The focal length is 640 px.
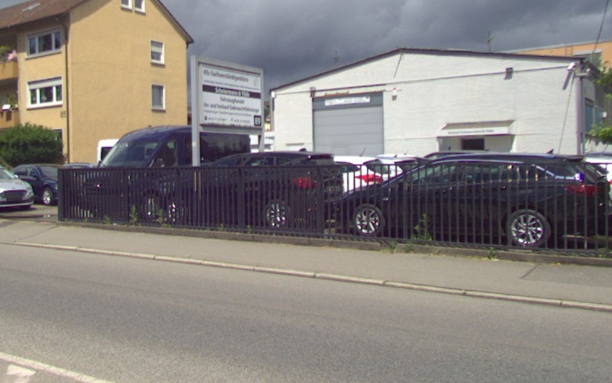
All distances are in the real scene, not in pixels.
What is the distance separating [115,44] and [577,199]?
29.4 m

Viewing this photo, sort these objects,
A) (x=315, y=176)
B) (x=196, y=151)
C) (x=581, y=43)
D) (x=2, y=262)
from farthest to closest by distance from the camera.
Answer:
(x=581, y=43) → (x=196, y=151) → (x=315, y=176) → (x=2, y=262)

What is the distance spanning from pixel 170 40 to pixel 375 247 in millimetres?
30953

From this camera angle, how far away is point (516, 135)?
30.1m

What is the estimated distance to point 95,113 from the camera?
33.2m

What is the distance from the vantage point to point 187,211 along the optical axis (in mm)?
13065

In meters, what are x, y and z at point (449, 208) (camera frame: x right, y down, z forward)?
(2.23, 0.26, 10.81)

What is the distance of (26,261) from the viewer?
10.2 meters

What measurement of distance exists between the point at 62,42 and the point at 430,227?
2710 cm

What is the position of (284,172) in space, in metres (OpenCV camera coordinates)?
(-0.41, -0.34, 12.01)

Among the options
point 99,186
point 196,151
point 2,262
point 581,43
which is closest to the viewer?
point 2,262

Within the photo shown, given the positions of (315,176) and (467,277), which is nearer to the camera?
(467,277)

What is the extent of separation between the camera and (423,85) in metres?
32.0

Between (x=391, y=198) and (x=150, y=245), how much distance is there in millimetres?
4505

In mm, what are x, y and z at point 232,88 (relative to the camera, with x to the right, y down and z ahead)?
(-1685, -2297, 14621)

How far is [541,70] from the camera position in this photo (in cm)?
2953

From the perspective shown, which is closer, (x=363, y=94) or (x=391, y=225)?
(x=391, y=225)

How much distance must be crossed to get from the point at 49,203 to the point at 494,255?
16099 mm

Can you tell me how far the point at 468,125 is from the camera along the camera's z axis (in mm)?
30887

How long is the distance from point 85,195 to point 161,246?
4.83 metres

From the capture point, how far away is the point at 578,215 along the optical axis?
1044cm

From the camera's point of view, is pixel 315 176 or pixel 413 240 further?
pixel 315 176

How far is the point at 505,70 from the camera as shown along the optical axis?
3024 centimetres
